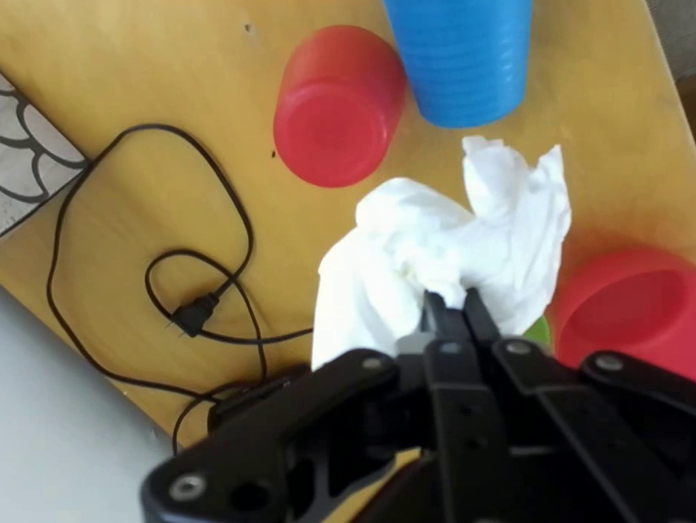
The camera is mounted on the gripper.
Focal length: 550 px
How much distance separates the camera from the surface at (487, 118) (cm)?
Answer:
~27.6 centimeters
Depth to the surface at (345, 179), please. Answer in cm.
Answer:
~27.6 centimeters
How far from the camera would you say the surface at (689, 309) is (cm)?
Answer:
~38.6 centimeters
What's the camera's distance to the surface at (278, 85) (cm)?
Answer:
~33.7 centimeters
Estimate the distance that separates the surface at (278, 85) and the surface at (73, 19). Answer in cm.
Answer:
~12.5 centimeters
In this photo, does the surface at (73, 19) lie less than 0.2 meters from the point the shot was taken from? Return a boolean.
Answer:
false
